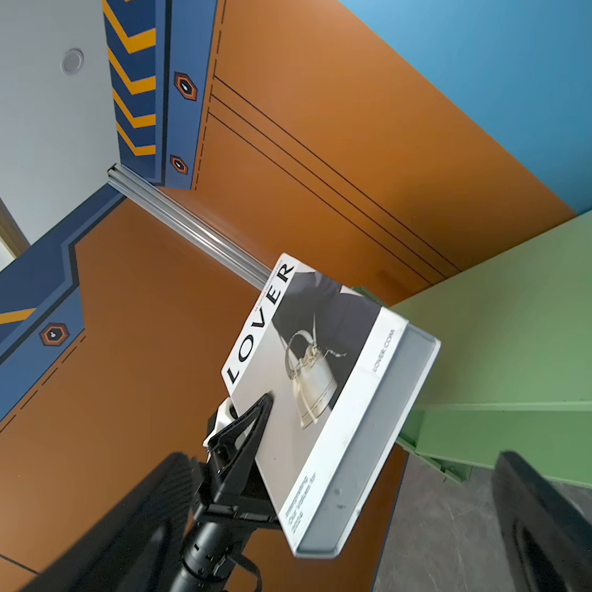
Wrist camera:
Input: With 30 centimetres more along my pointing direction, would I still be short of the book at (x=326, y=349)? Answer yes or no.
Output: No
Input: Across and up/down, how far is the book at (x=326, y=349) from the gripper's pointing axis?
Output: Left by 0.9 centimetres; down by 11.1 centimetres
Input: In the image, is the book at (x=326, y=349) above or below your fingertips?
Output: Above
